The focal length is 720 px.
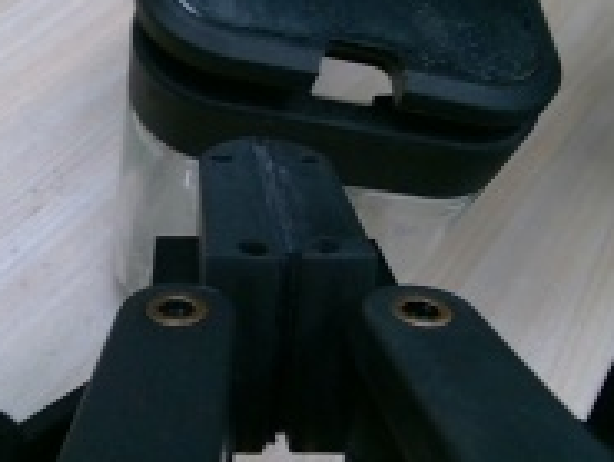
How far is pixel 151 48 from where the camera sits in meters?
0.114

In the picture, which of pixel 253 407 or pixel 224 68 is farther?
pixel 224 68

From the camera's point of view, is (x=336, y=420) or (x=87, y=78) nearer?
(x=336, y=420)

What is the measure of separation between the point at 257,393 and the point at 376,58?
62 mm

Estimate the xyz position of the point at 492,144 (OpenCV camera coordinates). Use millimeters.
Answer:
(31, -15, 128)

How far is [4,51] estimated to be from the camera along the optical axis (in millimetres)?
216

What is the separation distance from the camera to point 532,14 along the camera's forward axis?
139 mm

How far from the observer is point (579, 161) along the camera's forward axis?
0.254 m

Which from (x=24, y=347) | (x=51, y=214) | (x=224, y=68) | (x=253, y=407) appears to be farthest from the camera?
(x=51, y=214)

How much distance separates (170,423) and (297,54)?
0.234 feet

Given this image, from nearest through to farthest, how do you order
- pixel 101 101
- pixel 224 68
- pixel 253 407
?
pixel 253 407 → pixel 224 68 → pixel 101 101

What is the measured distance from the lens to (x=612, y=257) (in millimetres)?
234

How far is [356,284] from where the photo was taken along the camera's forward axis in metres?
0.084

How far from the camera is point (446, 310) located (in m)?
0.078

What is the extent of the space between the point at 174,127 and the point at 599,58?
0.745ft

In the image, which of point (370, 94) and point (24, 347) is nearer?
point (370, 94)

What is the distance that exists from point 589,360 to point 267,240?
0.503ft

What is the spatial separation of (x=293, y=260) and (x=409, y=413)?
2.4 cm

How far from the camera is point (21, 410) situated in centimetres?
16.0

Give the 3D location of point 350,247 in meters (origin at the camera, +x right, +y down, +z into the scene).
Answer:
(0.005, 0.002, 0.085)

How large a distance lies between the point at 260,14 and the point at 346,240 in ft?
0.161

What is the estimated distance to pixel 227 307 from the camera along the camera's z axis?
7.5 centimetres

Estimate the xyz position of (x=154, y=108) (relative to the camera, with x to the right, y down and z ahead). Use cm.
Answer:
(-2.4, -1.9, 11.0)
